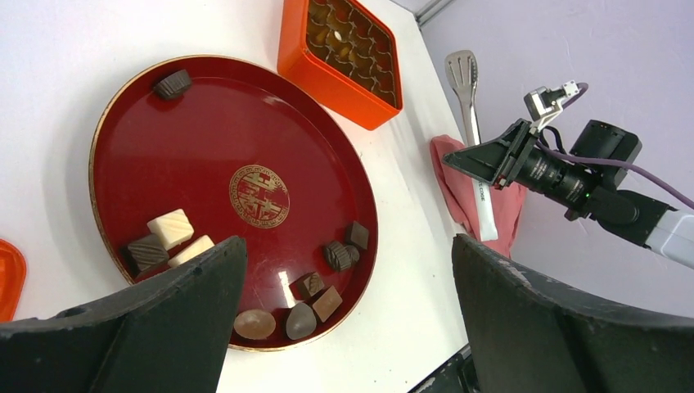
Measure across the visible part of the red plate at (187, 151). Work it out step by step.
Actual size ≈ 29.0 cm
Edges: (103, 114), (367, 282)
Size in the image = √((367 - 103)² + (282 - 114)²) = 313 px
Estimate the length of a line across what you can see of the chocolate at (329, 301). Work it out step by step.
Actual size ≈ 3.3 cm
Edges: (316, 315), (338, 293)
Size in the image = √((338 - 316)² + (315 - 293)²) = 31 px
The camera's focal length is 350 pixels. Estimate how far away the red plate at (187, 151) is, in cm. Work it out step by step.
Depth = focal length × actual size / size in the image = 350 × 29.0 / 313 = 32.4 cm
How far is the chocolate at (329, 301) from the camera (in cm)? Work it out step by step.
Depth = focal length × actual size / size in the image = 350 × 3.3 / 31 = 37.3 cm
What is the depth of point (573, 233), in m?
0.736
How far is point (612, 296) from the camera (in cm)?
69.8
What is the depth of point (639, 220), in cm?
42.9
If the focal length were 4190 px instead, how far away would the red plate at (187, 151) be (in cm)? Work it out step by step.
Depth = focal length × actual size / size in the image = 4190 × 29.0 / 313 = 388.2 cm
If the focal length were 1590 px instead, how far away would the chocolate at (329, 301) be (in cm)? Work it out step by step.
Depth = focal length × actual size / size in the image = 1590 × 3.3 / 31 = 169.3 cm
